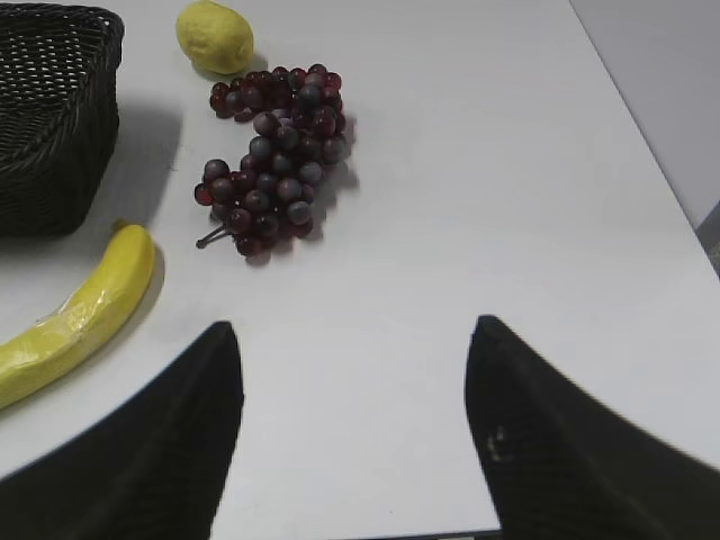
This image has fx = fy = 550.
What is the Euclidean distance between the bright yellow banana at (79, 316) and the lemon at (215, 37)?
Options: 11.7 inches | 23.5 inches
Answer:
11.7 inches
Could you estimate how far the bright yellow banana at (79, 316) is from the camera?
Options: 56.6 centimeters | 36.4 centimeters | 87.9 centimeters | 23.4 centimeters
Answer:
36.4 centimeters
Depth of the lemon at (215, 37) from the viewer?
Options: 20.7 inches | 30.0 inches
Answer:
20.7 inches
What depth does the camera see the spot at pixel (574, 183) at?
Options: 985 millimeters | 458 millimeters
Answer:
458 millimeters
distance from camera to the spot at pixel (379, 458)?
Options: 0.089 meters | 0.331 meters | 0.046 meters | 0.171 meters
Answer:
0.331 meters
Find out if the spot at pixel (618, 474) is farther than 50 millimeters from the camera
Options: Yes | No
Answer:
Yes
